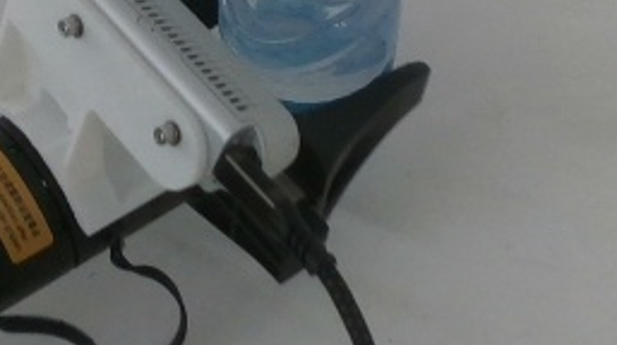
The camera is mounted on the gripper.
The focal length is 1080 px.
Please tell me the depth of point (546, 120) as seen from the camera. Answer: 47.1 centimetres.
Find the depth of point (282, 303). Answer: I'd say 42.2 centimetres.
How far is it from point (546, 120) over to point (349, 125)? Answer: About 13.9 centimetres apart.
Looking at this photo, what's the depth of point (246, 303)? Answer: 42.1 centimetres from the camera.
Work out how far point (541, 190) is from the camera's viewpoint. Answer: 45.4 centimetres, roughly.
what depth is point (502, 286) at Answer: Its depth is about 43.2 centimetres.
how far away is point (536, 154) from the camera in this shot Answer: Approximately 46.3 centimetres.
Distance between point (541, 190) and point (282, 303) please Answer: That's roughly 11.6 centimetres.
